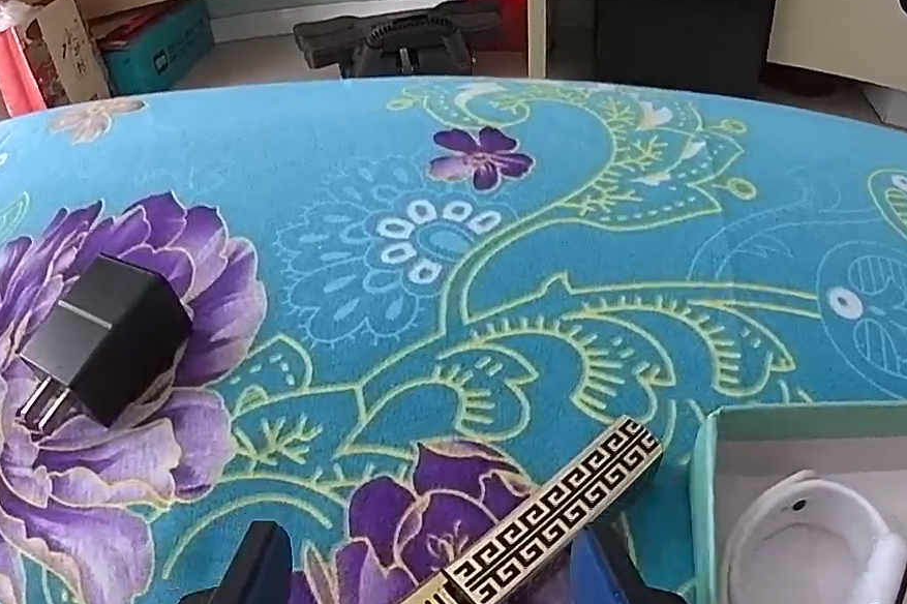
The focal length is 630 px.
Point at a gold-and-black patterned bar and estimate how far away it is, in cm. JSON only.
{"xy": [533, 542], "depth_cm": 14.2}
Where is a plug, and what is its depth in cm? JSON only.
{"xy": [109, 351], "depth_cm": 18.9}
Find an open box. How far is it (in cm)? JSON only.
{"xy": [708, 490], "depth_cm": 13.0}
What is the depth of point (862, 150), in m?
0.243
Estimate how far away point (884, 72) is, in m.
0.897
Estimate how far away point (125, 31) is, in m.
1.208
